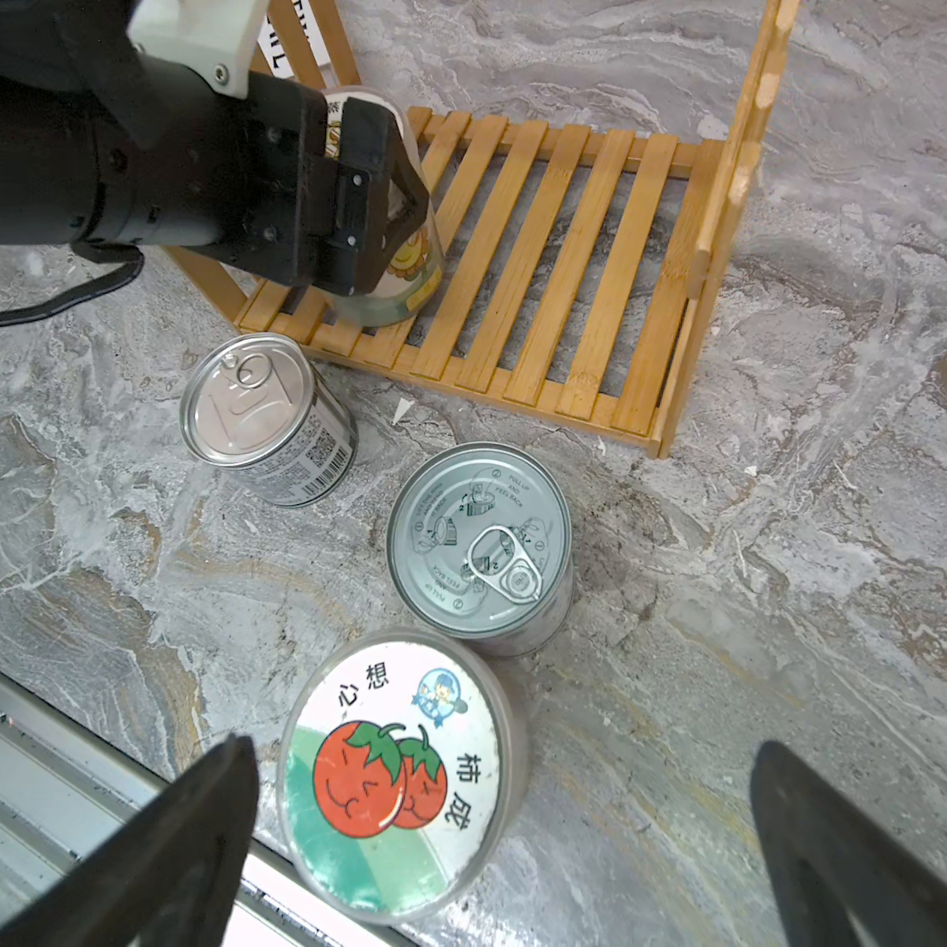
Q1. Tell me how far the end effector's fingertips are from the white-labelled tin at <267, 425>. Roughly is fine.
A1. 9 in.

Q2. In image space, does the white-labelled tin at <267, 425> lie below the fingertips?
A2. No.

